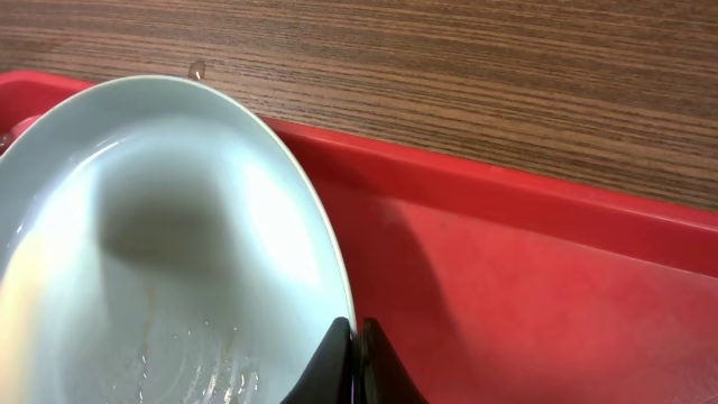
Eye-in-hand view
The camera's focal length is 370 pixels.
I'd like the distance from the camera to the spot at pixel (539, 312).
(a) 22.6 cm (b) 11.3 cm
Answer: b
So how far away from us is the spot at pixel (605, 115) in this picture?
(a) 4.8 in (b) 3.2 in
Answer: a
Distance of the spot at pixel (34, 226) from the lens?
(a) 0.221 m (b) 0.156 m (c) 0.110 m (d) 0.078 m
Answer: b
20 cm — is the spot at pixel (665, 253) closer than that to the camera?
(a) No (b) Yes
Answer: b
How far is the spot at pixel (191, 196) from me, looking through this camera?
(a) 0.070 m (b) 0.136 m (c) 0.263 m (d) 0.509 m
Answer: b
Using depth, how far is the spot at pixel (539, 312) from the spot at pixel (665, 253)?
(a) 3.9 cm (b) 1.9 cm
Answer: a
